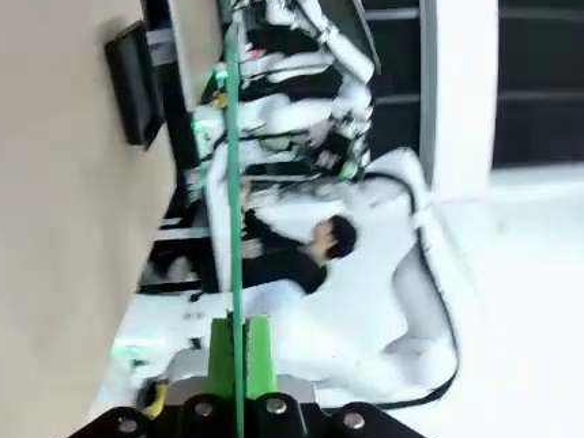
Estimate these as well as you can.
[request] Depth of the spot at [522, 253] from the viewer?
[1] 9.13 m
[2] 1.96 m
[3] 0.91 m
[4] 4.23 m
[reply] 4
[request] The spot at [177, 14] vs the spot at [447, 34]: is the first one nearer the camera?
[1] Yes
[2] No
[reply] 1
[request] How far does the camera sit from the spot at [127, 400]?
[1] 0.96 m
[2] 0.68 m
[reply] 1
